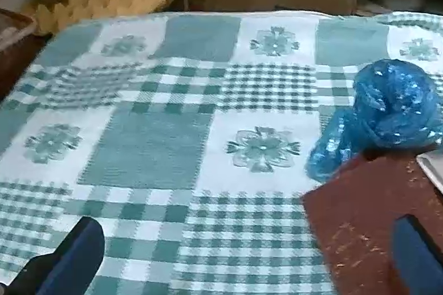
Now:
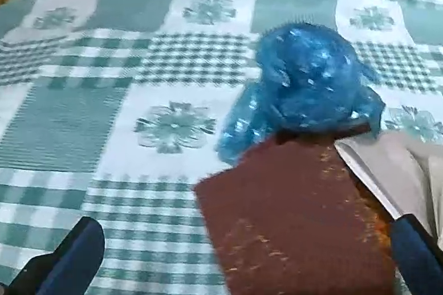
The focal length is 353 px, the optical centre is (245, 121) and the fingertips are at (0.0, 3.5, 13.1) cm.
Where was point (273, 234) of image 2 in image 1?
[372, 234]
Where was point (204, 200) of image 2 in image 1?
[310, 210]
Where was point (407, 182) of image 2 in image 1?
out of view
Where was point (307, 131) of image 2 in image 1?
[396, 148]
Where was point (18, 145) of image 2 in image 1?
[108, 164]
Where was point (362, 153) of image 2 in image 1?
[436, 166]
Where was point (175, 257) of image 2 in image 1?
[280, 261]
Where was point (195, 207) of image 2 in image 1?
[295, 217]
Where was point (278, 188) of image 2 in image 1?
[374, 196]
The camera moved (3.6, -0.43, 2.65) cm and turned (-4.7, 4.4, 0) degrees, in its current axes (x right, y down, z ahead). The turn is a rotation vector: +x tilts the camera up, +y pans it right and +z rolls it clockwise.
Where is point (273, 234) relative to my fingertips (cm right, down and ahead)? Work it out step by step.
In image 1: (372, 234)
Lens distortion: too large to triangulate
Depth by eye ~ 13.0 cm
Right of the camera ~ 1.1 cm
Down from the camera ~ 4.3 cm
Offset = (right, down, depth) - fingertips = (1.1, 4.3, 13.0) - (0.0, 3.5, 13.1) = (1.1, 0.8, -0.1) cm
Would the fingertips close on that exact spot? yes
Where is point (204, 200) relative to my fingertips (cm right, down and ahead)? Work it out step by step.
In image 1: (310, 210)
Lens distortion: small
Without the rotation = (310, 210) rotated by (4.7, -4.4, 0) degrees = (281, 179)
Parallax in x = 281 - 204 = 77 px
Pixels from centre = 281 - 245 = 36 px
Depth = (focal length * move right - pixels from centre * move ahead) / parallax = (353 * 3.6 - 36 * 2.65) / 77 = (1270.8 - 95.4) / 77 = 1175.4 / 77 = 15.3 cm
Right of the camera = (x - centre x) * depth / focal length = (204 - 245) * 15.3 / 353 = -1.8 cm
Down from the camera = (y - centre y) * depth / focal length = (200 - 121) * 15.3 / 353 = 3.4 cm
Offset = (right, down, depth) - fingertips = (-1.8, 3.4, 15.3) - (0.0, 3.5, 13.1) = (-1.8, -0.1, 2.2) cm
Would the fingertips close on that exact spot? no
